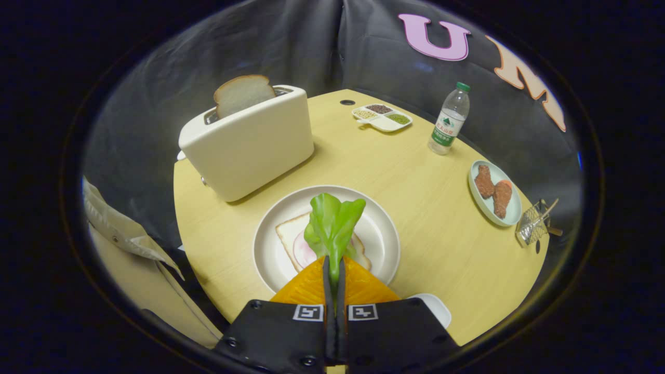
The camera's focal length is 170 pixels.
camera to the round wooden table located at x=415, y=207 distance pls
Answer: About 11 inches
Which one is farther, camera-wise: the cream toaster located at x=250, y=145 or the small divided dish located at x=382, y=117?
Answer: The small divided dish
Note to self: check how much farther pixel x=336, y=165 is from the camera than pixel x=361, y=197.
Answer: About 4 inches
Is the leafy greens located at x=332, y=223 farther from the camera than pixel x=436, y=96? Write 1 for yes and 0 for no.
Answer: 0
